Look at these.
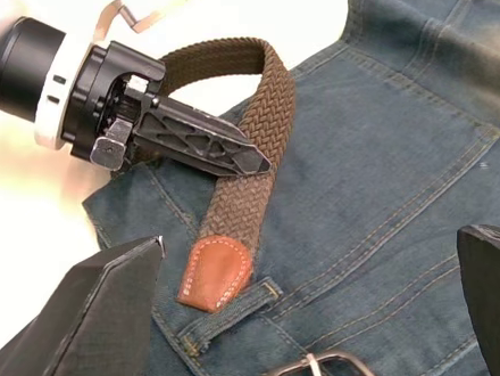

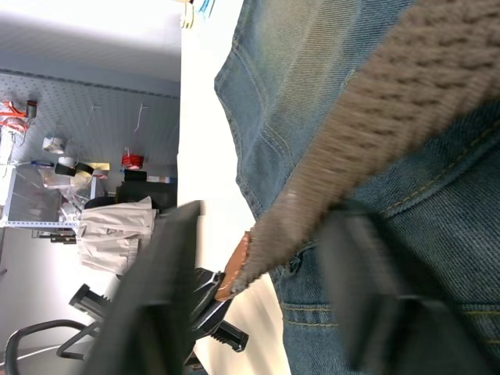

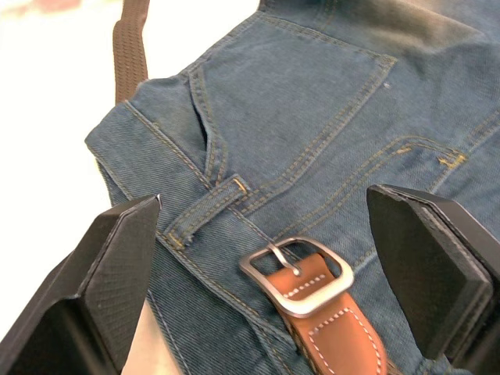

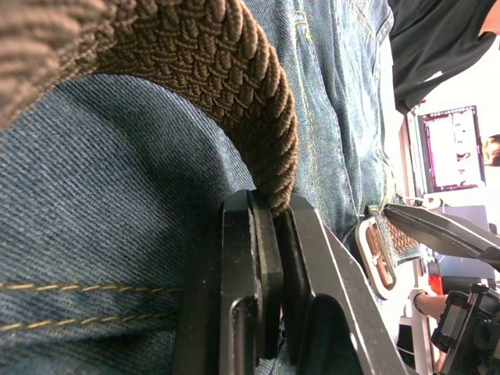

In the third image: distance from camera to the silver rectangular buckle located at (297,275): 13.7 cm
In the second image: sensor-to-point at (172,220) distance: 8.2 cm
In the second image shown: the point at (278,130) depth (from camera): 26.0 cm
